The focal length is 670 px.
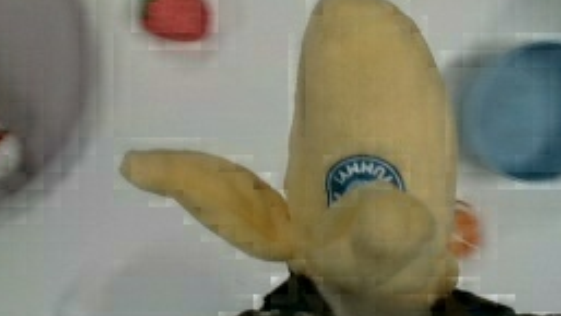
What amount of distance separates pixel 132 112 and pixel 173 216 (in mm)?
92

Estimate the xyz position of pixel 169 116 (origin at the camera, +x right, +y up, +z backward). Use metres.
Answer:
(-0.091, 0.034, -0.547)

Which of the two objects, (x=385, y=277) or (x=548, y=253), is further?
(x=548, y=253)

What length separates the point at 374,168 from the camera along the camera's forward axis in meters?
0.17

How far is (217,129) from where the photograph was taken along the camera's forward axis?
1.805 ft

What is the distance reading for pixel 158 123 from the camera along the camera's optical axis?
1.790 ft

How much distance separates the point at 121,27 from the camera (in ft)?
1.78

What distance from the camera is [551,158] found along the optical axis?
55.7cm

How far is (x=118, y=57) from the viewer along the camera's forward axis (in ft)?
1.78

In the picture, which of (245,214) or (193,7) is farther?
(193,7)

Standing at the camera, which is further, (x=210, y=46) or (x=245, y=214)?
(x=210, y=46)

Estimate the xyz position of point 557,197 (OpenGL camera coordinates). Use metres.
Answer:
(0.219, -0.032, -0.554)

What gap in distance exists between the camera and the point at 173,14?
0.53 meters

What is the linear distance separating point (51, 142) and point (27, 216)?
6.5cm

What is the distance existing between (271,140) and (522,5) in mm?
228

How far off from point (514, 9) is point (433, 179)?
0.43 metres

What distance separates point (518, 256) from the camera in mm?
550

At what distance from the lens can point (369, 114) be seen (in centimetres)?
17.6

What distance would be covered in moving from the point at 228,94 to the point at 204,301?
0.557ft

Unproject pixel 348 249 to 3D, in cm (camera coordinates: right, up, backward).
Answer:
(1.6, -2.2, -15.9)

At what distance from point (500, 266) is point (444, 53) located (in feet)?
0.58
